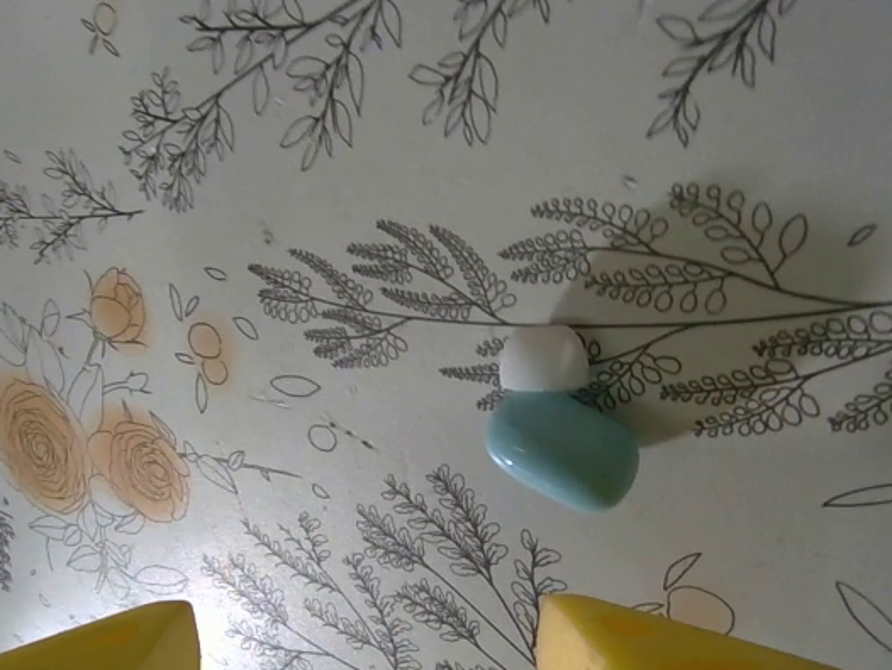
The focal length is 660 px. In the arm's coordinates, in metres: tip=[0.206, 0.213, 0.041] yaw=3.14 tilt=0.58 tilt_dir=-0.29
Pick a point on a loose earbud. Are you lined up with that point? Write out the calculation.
Loose earbud: pixel (560, 446)
Going straight down, the gripper lands at: (457, 538)
Gap right in the picture ≈ 0.020 m
Gap up in the picture ≈ 0.024 m
Picture right, in the arm's axes = (cos(yaw), sin(yaw)) = (cos(3.14), sin(3.14)) = (-1.000, 0.002)
Picture up, in the arm's axes = (-sin(yaw), cos(yaw)) = (-0.002, -1.000)
Move = gap right × picture right + gap up × picture up = 0.020 × (-1.000, 0.002) + 0.024 × (-0.002, -1.000) = (-0.020, -0.024) m
New position = tip + move = (0.206, 0.213) + (-0.020, -0.024) = (0.186, 0.189) m
Distance to move = √((-0.020)² + (-0.024)²) = 0.031 m
Lined up (within 0.02 m)? 0.031 ≥ 0.02, so no
